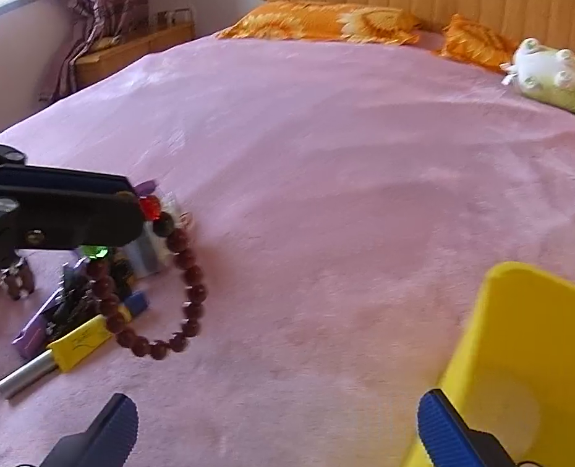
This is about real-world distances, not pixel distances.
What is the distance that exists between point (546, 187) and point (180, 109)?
2.286 feet

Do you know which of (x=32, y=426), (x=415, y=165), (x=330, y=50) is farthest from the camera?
(x=330, y=50)

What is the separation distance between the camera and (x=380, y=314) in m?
0.318

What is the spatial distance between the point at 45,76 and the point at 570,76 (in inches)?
95.17

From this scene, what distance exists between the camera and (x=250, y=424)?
9.30 inches

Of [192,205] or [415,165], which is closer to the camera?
[192,205]

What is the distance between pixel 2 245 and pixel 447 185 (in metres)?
0.508

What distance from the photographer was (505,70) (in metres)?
0.969

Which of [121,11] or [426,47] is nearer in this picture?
[426,47]

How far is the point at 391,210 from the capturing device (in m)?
0.434

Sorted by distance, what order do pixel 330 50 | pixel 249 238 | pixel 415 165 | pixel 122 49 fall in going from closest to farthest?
pixel 249 238 < pixel 415 165 < pixel 330 50 < pixel 122 49

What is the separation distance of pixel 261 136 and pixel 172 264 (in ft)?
0.990

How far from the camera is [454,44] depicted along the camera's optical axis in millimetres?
1131

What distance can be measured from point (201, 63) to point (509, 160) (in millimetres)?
898

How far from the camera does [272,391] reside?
258 millimetres

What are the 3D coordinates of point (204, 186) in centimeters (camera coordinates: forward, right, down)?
(47.8, -10.6, -6.2)

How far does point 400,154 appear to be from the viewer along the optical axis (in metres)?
0.547

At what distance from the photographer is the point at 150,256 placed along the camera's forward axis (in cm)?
33.5

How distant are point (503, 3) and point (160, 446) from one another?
182.6 centimetres

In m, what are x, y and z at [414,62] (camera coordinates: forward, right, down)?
(1.015, 0.376, -0.528)

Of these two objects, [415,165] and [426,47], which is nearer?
[415,165]

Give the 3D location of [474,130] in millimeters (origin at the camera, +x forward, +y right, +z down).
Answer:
(647, 354, -208)

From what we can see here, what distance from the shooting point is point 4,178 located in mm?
96
